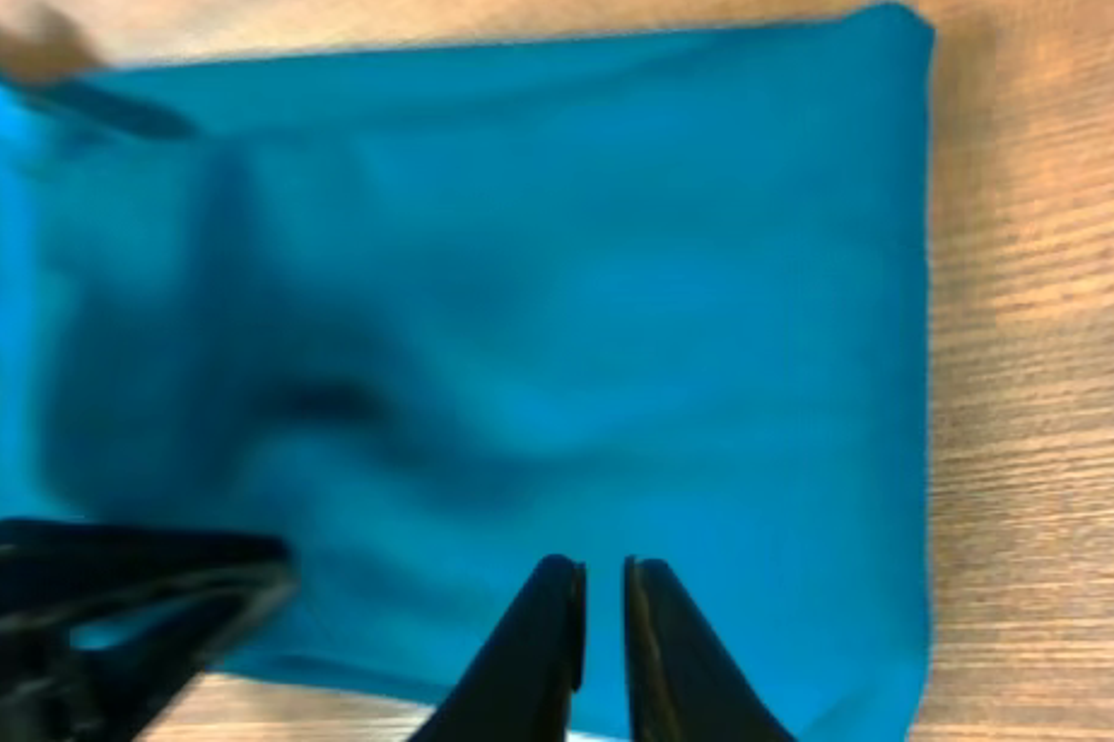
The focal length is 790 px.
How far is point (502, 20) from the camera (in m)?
0.223
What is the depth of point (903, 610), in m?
0.192
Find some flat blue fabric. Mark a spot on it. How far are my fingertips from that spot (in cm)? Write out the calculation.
Where the fingertips would meet: at (601, 592), depth ≈ 9.5 cm
Flat blue fabric: at (565, 285), depth ≈ 21.6 cm
Forward = object depth - fingertip depth = 21.6 - 9.5 = 12.1 cm
Right of the fingertips ≈ -1.0 cm
Down from the fingertips ≈ -4.0 cm
Distance = √(forward² + right² + down²) = √(12.1² + (-1.0)² + (-4.0)²) = 12.8 cm
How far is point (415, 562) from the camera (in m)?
0.234
